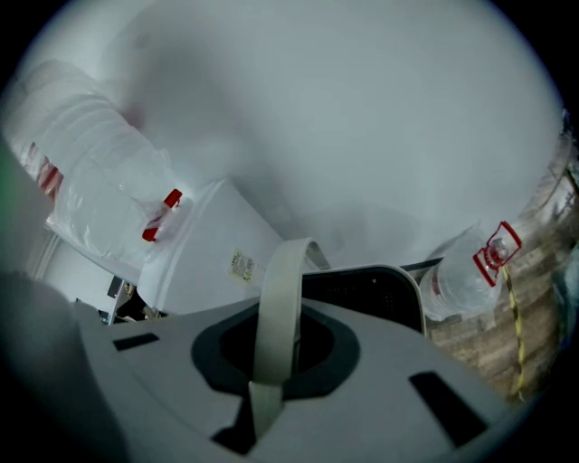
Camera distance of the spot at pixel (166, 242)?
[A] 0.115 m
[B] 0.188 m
B
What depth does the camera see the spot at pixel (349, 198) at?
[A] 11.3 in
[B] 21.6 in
A
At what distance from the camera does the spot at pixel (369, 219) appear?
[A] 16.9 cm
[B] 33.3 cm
B
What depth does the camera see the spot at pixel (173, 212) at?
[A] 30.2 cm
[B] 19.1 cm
B
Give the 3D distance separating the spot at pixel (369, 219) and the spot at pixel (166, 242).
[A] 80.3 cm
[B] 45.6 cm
B
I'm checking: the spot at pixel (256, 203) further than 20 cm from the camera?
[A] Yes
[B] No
A
